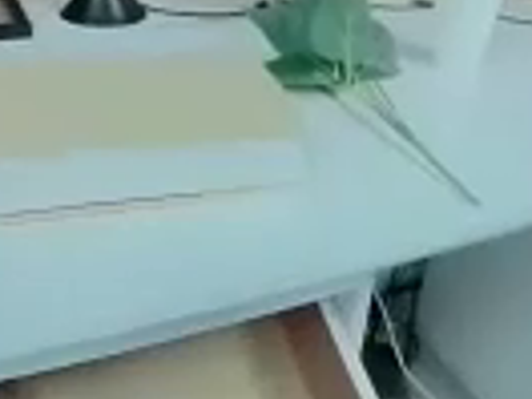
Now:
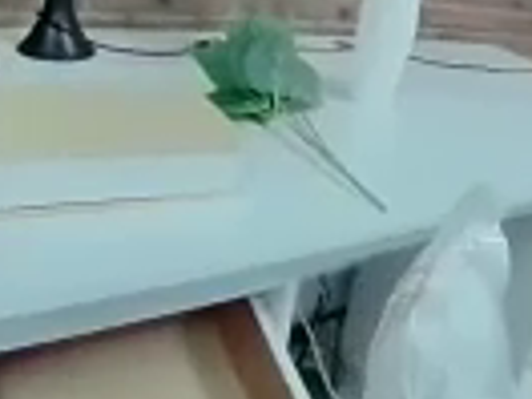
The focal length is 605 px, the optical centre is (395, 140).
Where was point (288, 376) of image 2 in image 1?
[359, 386]
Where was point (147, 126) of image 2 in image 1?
[197, 106]
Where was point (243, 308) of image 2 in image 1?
[313, 315]
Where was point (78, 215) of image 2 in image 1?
[109, 217]
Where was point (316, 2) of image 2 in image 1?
out of view
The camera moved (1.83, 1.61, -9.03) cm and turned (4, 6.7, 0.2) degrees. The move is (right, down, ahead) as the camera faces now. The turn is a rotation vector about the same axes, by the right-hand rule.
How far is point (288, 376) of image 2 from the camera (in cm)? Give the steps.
Match in image 1: (359, 386)
Lens distortion: too large to triangulate
Depth by eye ≈ 53.0 cm
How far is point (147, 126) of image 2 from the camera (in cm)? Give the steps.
Match in image 1: (197, 106)
Lens distortion: too large to triangulate
Depth by eye ≈ 46.7 cm
